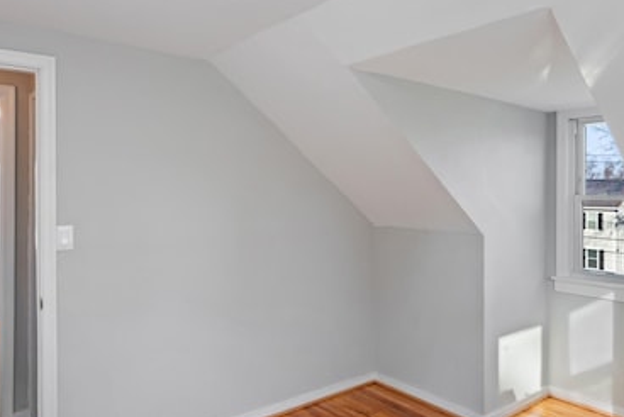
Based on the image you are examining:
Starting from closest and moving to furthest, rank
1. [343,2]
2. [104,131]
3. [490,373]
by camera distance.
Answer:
[343,2] → [104,131] → [490,373]

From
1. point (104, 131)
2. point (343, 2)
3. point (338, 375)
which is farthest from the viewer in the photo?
point (338, 375)

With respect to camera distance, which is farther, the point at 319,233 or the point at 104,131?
the point at 319,233

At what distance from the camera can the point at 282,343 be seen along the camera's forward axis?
348 cm

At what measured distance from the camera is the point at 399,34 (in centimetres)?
211

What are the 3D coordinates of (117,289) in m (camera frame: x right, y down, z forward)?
(-1.04, 0.44, 2.79)

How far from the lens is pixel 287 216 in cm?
347

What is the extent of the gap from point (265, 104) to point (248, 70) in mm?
297

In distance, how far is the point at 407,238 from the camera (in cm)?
372

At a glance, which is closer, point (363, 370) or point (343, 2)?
point (343, 2)

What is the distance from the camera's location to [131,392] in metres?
2.84

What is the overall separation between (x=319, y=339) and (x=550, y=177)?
6.79 ft

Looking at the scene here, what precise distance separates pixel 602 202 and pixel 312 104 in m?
2.14

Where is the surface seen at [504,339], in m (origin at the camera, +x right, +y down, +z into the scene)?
(1.29, 0.88, 3.32)

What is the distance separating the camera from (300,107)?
3.04 meters

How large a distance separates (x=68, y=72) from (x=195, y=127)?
2.33 feet

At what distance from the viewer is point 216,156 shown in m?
3.13

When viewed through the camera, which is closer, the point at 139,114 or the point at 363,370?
the point at 139,114

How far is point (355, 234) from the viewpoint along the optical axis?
12.8 feet

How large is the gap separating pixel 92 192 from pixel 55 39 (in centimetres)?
77

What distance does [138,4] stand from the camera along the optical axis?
2.24 metres

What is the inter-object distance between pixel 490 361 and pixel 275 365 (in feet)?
4.68

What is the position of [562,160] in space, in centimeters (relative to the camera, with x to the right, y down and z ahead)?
(181, -35, 358)
